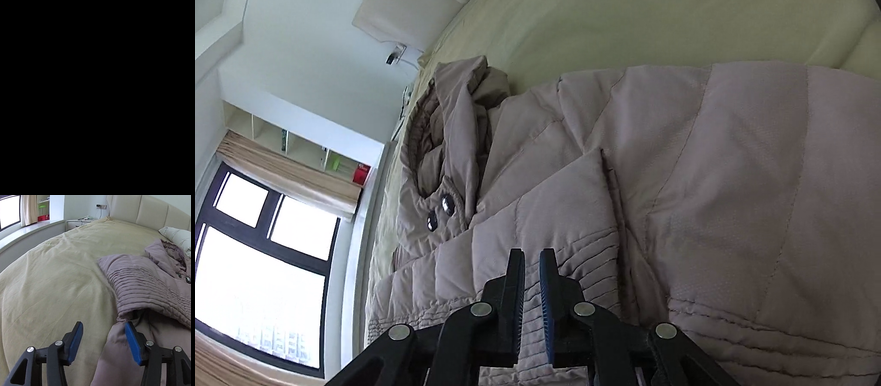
Estimate the camera's range to pixel (161, 246).
About 315 millimetres from the camera.
So how far away from us is the nightstand near (78, 223) in this picture?
1400 millimetres, roughly.
Along the viewing direction, how far away is the beige bed near (45, 281)?
The camera is 212 millimetres from the beige bed near (45, 281).
How far off is pixel (164, 290) from whoever took this picture?
142 millimetres from the camera.
Out of pixel (47, 294) and pixel (95, 335), which one is the farther away?
Pixel (47, 294) is further.
Estimate the distance between the camera and pixel (34, 249).
Roughly 347 millimetres.
